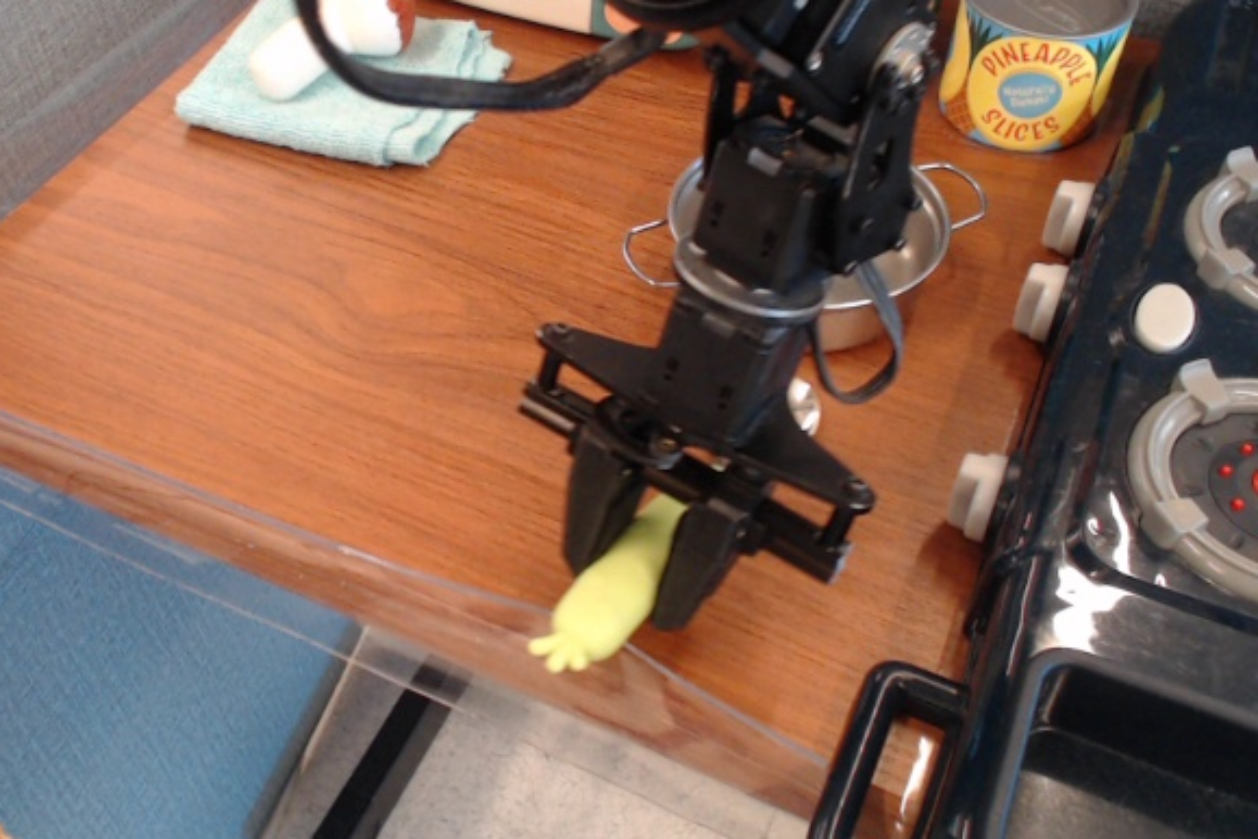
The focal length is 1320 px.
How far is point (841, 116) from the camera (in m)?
0.29
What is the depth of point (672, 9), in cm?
23.6
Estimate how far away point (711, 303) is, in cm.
32.2
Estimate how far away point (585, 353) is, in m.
0.37
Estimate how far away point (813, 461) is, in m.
0.35
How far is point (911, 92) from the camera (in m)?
0.29
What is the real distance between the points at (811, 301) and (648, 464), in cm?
7.2
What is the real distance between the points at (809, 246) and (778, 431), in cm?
6.2
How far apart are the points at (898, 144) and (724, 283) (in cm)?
5.3
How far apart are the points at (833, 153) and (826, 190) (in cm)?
1.7
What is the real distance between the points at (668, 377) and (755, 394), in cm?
2.4
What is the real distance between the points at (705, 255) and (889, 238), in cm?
4.7
